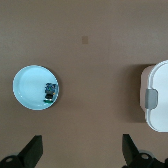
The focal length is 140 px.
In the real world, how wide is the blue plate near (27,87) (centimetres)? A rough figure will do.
Probably around 19 centimetres.
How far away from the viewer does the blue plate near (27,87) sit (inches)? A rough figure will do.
Approximately 22 inches.
